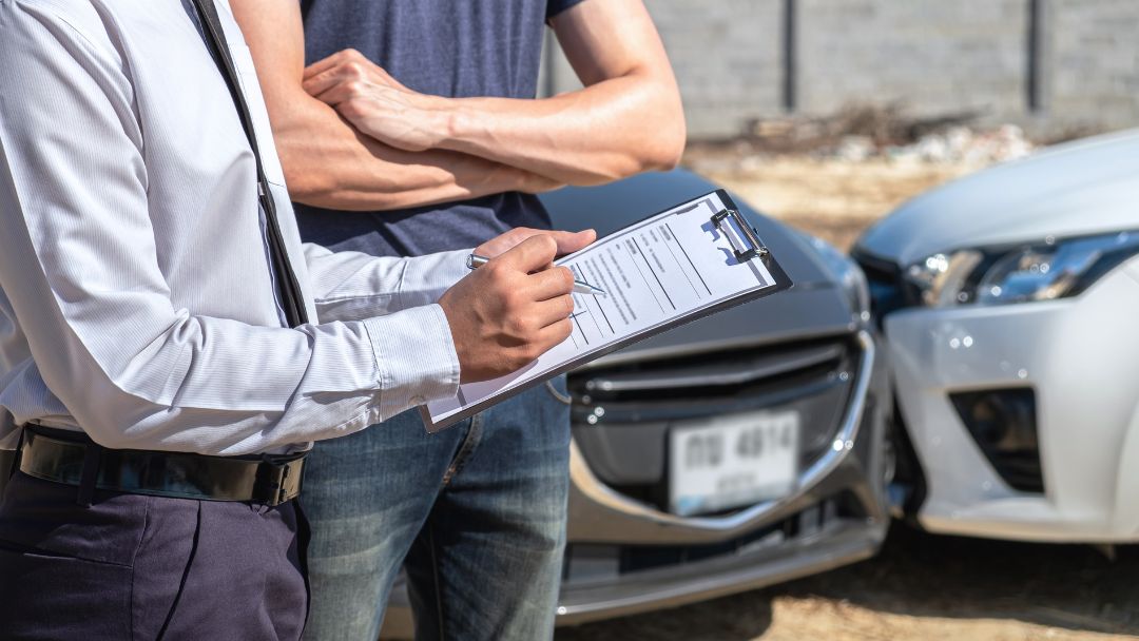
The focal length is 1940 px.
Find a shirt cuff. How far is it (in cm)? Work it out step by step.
Location: (413, 357)
Endpoints: (413, 308), (413, 407)
Apparent size = 407 − 308 = 99 px
Actual size ≈ 8.5 cm
Distance = focal length × actual size / apparent size = 1940 × 8.5 / 99 = 166.6 cm
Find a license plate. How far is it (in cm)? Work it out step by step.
Location: (732, 461)
Endpoints: (669, 482), (797, 441)
Apparent size = √((797 − 669)² + (482 − 441)²) = 134 px
Actual size ≈ 20.9 cm
Distance = focal length × actual size / apparent size = 1940 × 20.9 / 134 = 302.6 cm
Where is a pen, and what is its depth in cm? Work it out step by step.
Location: (577, 284)
Endpoints: (467, 258), (603, 293)
Apparent size = √((603 − 467)² + (293 − 258)²) = 140 px
Actual size ≈ 12.9 cm
Distance = focal length × actual size / apparent size = 1940 × 12.9 / 140 = 178.8 cm
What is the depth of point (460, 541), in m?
2.055
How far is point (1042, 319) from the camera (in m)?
3.185
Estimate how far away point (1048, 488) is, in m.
3.198
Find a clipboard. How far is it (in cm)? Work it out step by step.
Location: (734, 254)
Endpoints: (426, 425), (754, 230)
Apparent size = √((754 − 426)² + (425 − 230)²) = 382 px
Actual size ≈ 34.7 cm
Distance = focal length × actual size / apparent size = 1940 × 34.7 / 382 = 176.2 cm
